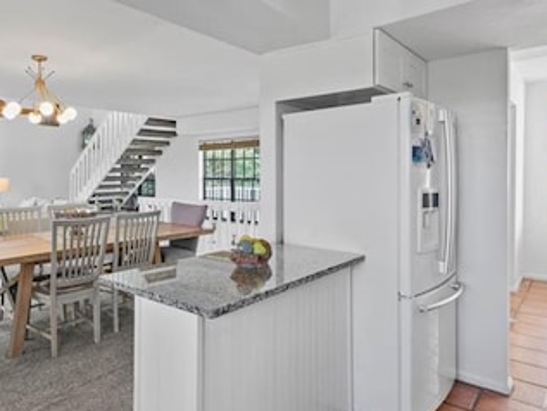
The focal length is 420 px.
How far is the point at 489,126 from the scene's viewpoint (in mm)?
2918

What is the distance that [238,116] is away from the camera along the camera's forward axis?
723 centimetres

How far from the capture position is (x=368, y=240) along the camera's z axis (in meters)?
2.38

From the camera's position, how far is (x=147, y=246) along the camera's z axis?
3.83m

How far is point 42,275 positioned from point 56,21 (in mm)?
2115

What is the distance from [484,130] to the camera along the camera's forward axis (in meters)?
2.94

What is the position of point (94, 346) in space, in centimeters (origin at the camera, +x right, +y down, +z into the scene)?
(-140, 106, 317)

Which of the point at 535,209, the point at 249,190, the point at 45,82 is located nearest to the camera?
the point at 45,82

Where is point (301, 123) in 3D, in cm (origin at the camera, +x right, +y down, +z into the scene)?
(14, -50, 256)

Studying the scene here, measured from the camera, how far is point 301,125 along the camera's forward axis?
8.42 ft

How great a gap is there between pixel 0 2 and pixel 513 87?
4981 mm

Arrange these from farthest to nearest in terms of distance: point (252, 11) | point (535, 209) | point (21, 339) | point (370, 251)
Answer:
point (535, 209)
point (21, 339)
point (370, 251)
point (252, 11)

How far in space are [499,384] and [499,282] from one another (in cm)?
61

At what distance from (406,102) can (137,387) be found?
1.77 meters

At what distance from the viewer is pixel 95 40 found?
325cm

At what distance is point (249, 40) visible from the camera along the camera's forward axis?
2.44 m

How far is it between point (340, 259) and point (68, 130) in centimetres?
860

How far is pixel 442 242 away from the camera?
8.51ft

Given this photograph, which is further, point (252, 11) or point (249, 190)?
point (249, 190)

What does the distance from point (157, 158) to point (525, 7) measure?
7.25m

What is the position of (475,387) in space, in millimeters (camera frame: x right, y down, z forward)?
(1199, 1104, 3034)

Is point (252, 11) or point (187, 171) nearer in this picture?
point (252, 11)

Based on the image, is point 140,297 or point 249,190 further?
point 249,190
